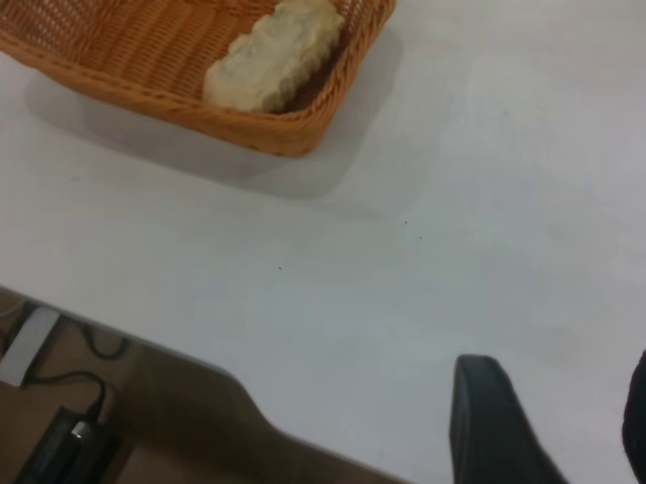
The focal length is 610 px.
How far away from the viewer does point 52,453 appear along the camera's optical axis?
113.8 centimetres

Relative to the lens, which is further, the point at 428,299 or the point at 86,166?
the point at 86,166

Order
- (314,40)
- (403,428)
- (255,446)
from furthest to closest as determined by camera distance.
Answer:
1. (255,446)
2. (314,40)
3. (403,428)

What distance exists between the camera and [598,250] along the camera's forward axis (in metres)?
0.462

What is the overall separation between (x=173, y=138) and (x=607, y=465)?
16.00 inches

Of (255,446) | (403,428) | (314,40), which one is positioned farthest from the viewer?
(255,446)

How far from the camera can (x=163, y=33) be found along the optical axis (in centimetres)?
56.3

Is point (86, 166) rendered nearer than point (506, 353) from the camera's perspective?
No

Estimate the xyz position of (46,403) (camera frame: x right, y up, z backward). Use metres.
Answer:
(-0.546, -0.317, -1.250)

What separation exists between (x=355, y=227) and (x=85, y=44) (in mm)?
303

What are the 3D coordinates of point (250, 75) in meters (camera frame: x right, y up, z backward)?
(-0.051, 0.132, -0.472)

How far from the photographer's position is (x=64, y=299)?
0.463 meters

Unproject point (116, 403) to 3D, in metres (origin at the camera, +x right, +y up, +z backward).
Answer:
(-0.404, -0.316, -1.243)

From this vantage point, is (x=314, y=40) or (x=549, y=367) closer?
(x=549, y=367)

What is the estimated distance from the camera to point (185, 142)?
20.53 inches

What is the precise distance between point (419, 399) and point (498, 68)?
0.303 metres

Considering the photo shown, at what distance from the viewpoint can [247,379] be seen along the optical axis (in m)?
0.430

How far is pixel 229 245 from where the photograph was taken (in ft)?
1.565

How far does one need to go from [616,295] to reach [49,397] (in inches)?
44.91

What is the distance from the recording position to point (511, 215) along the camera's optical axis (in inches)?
18.82

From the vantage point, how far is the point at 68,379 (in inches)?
50.02

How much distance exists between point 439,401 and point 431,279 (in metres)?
0.090
